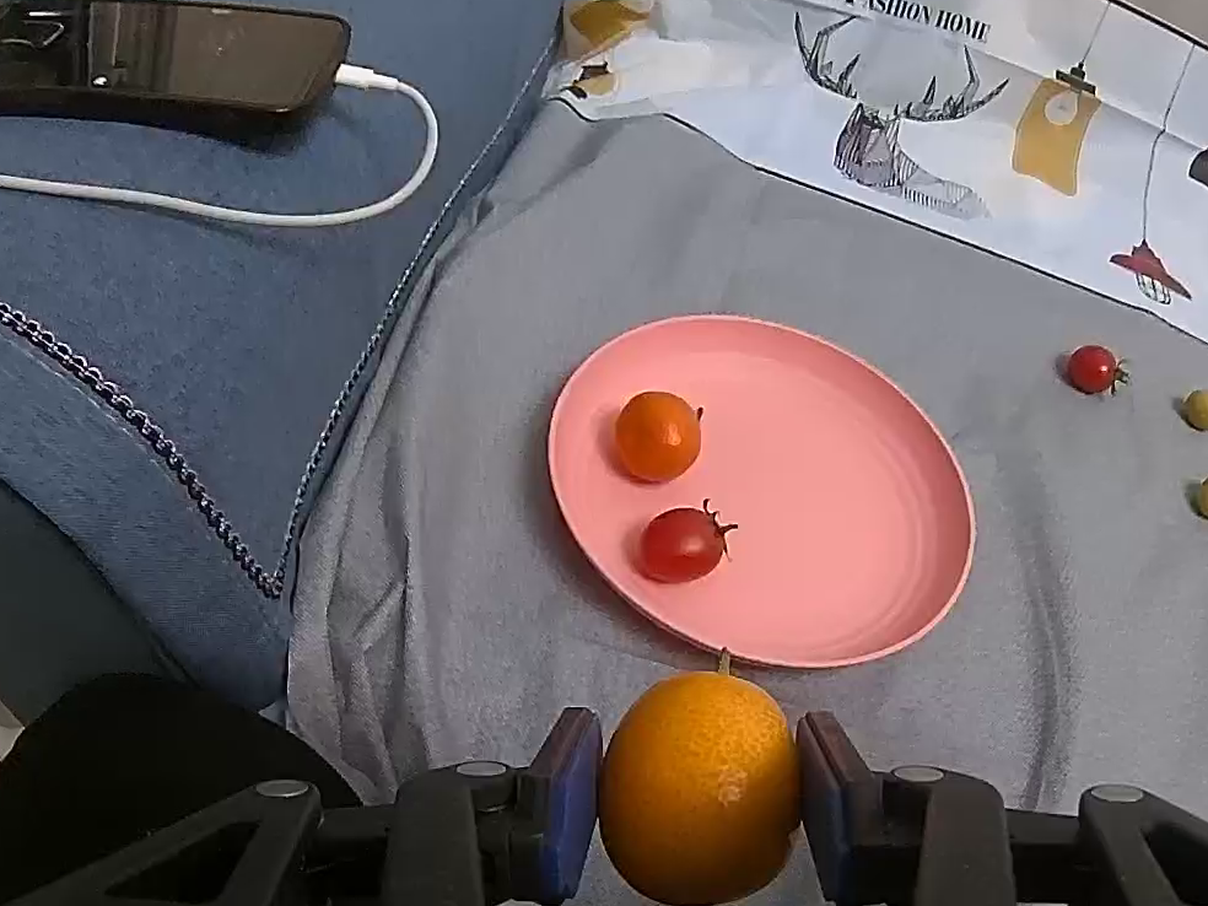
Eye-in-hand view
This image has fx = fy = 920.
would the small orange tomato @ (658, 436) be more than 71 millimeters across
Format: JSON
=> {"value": false}
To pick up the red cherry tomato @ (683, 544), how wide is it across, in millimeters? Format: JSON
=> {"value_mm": 33}
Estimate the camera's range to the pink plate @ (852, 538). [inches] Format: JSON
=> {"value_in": 16.6}
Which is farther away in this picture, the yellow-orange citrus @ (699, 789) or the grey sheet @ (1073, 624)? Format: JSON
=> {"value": "grey sheet"}
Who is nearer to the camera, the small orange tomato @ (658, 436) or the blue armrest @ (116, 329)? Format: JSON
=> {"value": "blue armrest"}
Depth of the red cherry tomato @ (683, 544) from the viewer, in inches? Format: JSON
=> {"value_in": 14.6}
